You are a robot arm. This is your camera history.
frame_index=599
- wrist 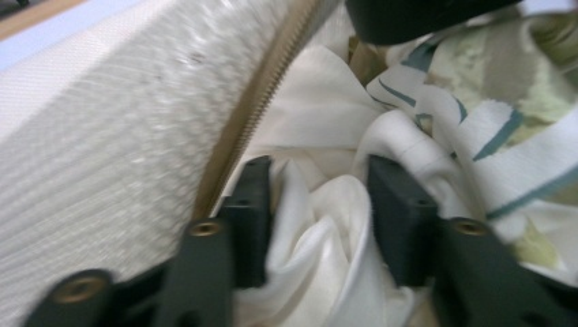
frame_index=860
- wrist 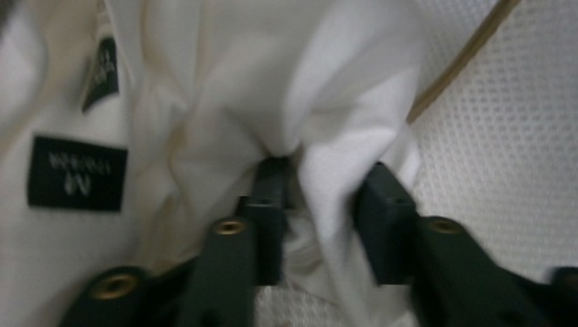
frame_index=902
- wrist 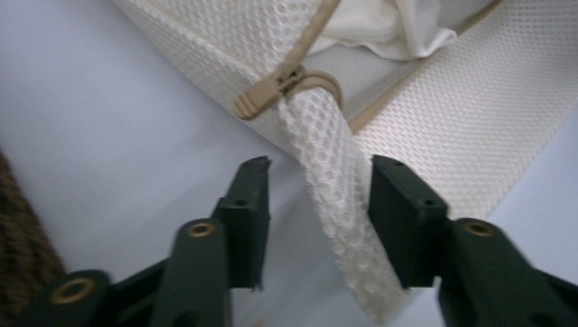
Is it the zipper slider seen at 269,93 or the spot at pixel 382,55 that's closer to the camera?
zipper slider seen at 269,93
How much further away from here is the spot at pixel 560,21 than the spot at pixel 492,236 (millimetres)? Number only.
136
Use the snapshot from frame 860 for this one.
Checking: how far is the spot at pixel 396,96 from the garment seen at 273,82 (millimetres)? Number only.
41
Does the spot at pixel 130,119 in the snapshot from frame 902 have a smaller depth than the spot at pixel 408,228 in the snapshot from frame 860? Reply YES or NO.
NO
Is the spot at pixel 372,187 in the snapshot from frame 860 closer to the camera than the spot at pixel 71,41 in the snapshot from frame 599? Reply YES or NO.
YES
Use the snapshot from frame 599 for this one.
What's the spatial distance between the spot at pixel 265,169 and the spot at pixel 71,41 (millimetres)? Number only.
260
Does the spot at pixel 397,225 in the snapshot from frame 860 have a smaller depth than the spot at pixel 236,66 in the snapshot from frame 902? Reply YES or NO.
YES
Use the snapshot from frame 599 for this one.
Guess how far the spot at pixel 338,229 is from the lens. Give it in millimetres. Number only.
83
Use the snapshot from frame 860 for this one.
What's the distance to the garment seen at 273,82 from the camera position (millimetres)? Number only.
84
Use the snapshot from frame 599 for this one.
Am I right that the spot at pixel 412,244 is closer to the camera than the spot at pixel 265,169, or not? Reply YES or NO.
YES
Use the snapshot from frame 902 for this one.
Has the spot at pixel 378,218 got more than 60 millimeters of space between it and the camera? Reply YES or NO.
YES
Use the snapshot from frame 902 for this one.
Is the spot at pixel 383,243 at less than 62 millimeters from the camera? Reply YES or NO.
NO
